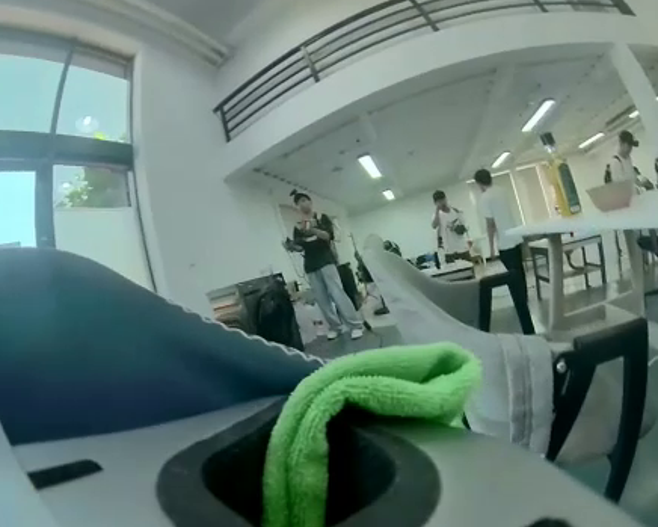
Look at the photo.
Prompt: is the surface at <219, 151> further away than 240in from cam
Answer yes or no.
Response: no

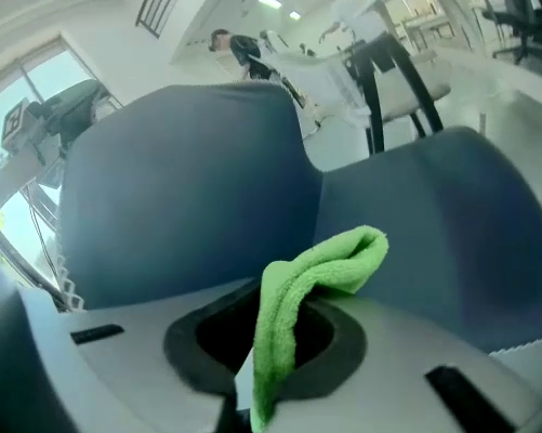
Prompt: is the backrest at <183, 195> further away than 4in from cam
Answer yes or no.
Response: yes

